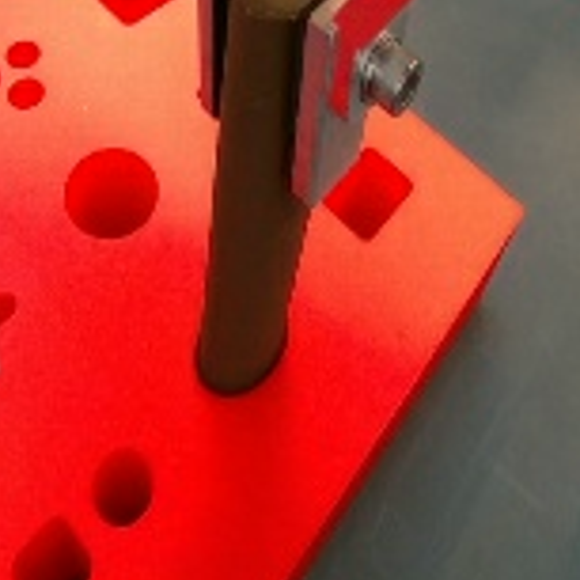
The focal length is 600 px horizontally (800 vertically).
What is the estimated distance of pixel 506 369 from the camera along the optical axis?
0.886 ft

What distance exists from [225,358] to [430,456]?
10.4cm

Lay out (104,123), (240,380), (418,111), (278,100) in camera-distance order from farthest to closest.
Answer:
(418,111), (104,123), (240,380), (278,100)

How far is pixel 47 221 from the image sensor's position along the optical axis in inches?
8.18

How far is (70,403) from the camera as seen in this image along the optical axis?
0.179m

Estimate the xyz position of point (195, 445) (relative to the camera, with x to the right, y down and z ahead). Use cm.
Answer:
(-2.9, 3.5, 18.0)

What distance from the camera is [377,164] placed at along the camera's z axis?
253mm

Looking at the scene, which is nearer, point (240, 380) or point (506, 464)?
point (240, 380)

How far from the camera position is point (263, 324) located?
0.176 m

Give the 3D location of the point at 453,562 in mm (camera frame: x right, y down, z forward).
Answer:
(59, 75, 227)

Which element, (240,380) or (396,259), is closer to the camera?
(240,380)

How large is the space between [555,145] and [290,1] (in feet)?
0.891

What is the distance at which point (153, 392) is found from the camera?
0.185 metres

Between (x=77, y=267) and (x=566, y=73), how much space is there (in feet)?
1.043

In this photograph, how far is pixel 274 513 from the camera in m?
0.175

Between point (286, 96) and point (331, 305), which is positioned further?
point (331, 305)

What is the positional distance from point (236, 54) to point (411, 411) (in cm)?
16.1

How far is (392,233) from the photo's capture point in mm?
230

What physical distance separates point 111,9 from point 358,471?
0.204m

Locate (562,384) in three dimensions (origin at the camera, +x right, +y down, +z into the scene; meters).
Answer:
(0.118, 0.031, 0.271)

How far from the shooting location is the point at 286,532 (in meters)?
0.173

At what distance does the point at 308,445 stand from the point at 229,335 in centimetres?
3.6

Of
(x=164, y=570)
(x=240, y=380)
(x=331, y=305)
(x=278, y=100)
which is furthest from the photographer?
(x=331, y=305)
